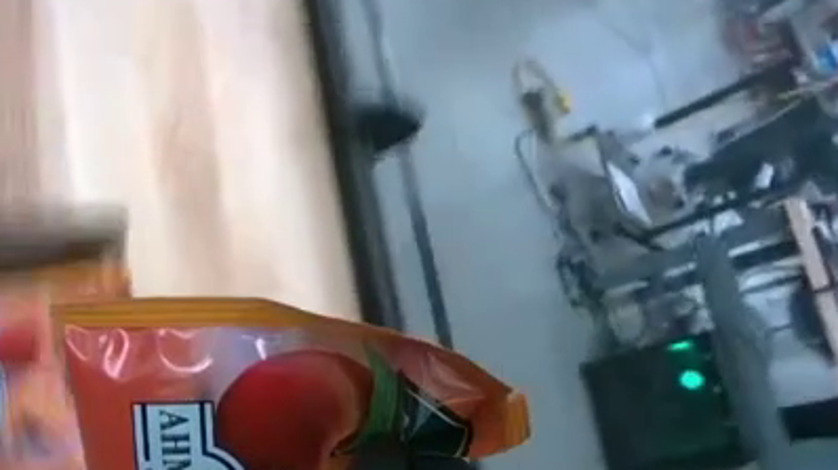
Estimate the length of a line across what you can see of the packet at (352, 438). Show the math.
True span ≈ 7.1 cm
Edges: (87, 455), (527, 427)
Span in the image = √((527 - 87)² + (455 - 427)²) = 441 px
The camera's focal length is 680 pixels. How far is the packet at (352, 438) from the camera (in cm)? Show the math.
Depth = focal length × true span / span in the image = 680 × 7.1 / 441 = 10.9 cm
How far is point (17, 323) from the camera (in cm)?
20.2
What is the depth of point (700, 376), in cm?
230.6
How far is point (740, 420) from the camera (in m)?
2.22
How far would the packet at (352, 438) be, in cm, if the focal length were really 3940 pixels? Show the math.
Depth = focal length × true span / span in the image = 3940 × 7.1 / 441 = 63.4 cm
